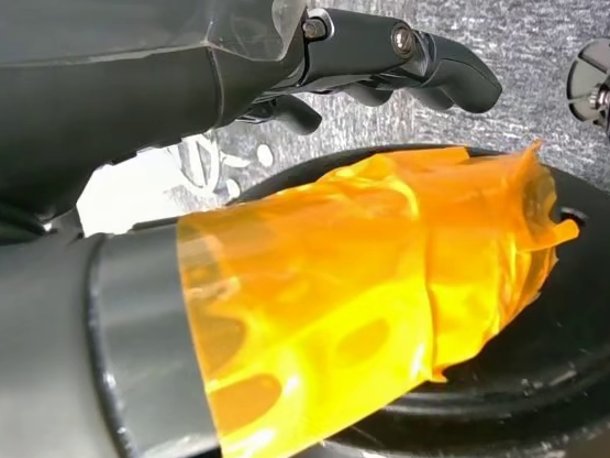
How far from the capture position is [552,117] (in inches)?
40.06

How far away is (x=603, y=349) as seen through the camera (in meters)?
0.083

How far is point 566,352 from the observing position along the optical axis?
0.082 metres

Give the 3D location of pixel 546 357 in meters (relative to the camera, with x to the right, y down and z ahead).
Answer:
(0.044, 0.023, 0.081)

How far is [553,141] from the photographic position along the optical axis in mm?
1038

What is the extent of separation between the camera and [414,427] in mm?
78

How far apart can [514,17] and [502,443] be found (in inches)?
45.16

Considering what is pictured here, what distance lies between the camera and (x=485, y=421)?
0.253ft

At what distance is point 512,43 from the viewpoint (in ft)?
3.365

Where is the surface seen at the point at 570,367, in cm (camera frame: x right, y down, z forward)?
(4.8, 2.5, 8.0)

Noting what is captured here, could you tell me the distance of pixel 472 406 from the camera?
0.078 meters

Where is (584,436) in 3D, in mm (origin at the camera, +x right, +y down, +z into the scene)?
(47, 35, 75)

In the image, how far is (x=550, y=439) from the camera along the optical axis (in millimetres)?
75
